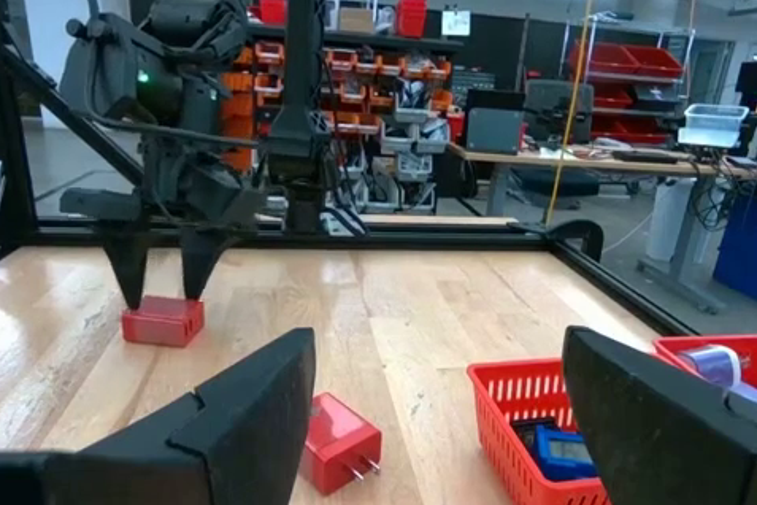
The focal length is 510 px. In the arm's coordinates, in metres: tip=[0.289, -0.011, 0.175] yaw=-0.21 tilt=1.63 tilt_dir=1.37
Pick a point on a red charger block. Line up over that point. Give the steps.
Red charger block: pixel (341, 454)
Where the gripper would land: below the picture
Error right in the picture ≈ -0.030 m
Error up in the picture ≈ 0.160 m
Picture right, in the arm's axes = (cos(yaw), sin(yaw)) = (cos(-0.21), sin(-0.21)) = (0.978, -0.208)
Picture up, in the arm's axes = (-sin(yaw), cos(yaw)) = (0.208, 0.978)
Move = error right × picture right + error up × picture up = -0.030 × (0.978, -0.208) + 0.160 × (0.208, 0.978) = (0.004, 0.163) m
New position = tip + move = (0.289, -0.011) + (0.004, 0.163) = (0.293, 0.152) m
Length of the move = √(0.004² + 0.163²) = 0.163 m
Already lined up (within 0.02 m)? 0.163 ≥ 0.02, so no
